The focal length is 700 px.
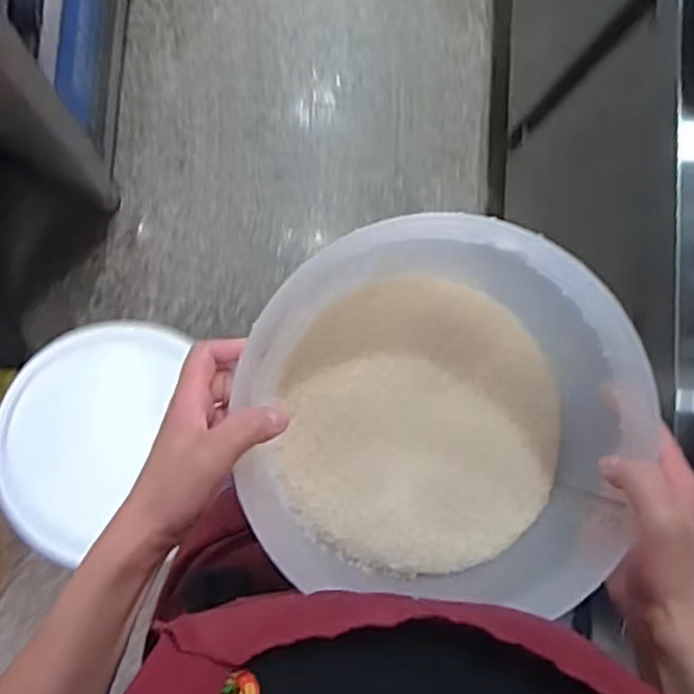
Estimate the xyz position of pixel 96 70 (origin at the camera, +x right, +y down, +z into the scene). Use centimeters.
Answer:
(-40.6, -44.8, 113.5)

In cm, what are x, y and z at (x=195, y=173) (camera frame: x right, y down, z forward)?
(-31.3, -35.8, 144.7)

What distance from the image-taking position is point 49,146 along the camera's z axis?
107.5 centimetres

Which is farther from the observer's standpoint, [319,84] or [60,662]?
[319,84]

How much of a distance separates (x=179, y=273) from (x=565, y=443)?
1.044 metres

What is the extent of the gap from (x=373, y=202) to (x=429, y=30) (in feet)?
1.345

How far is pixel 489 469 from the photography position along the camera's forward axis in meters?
0.552

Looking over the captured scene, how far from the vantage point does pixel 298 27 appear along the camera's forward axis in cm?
150.8

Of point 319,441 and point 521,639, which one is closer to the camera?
point 521,639

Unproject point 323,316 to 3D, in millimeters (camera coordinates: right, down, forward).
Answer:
(-19, -24, 571)

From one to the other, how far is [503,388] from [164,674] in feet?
1.214

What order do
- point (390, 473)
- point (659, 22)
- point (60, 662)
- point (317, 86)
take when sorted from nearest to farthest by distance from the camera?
point (60, 662) → point (390, 473) → point (659, 22) → point (317, 86)

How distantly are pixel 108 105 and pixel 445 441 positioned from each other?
3.267 ft

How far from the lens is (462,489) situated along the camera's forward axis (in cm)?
54.9

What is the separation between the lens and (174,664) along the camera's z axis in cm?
25.0

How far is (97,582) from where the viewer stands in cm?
39.9

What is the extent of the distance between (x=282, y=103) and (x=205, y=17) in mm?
246

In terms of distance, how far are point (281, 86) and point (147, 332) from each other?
0.688m

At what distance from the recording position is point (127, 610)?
0.412m

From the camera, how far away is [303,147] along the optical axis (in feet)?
4.818

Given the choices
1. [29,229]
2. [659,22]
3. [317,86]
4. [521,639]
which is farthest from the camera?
[317,86]

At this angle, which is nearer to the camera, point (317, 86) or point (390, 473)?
point (390, 473)

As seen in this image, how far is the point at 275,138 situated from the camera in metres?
1.472
